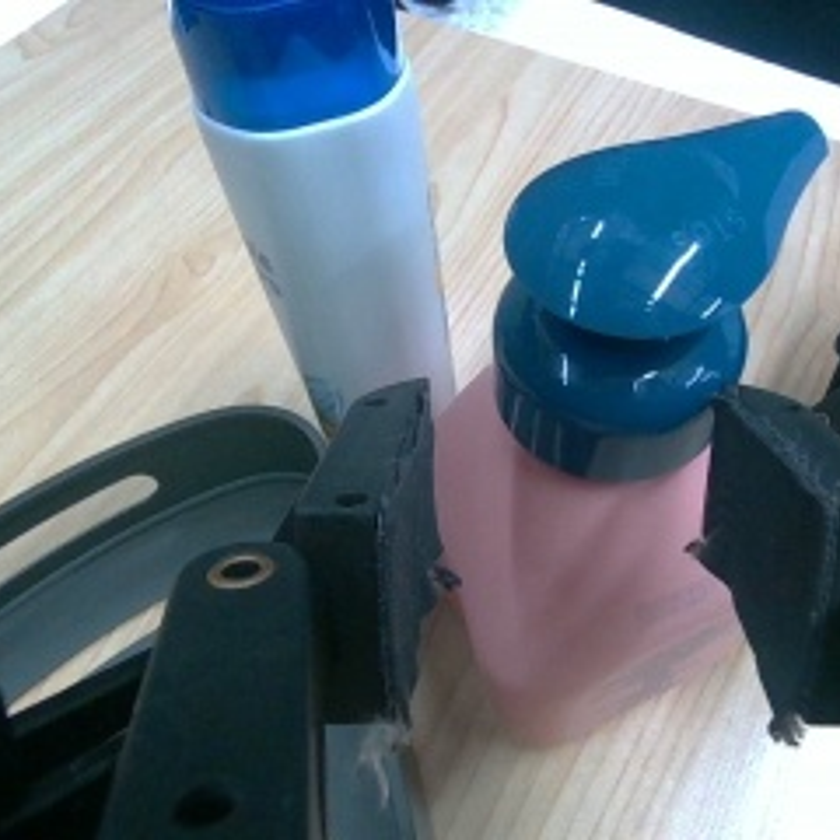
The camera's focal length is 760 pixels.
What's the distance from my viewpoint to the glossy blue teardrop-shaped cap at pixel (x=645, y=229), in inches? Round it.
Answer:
4 in
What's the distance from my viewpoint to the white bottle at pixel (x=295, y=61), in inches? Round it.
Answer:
4 in
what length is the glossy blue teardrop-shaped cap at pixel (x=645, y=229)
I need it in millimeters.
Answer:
38 mm
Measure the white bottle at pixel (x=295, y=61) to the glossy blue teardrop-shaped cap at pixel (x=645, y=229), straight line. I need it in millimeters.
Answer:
54 mm
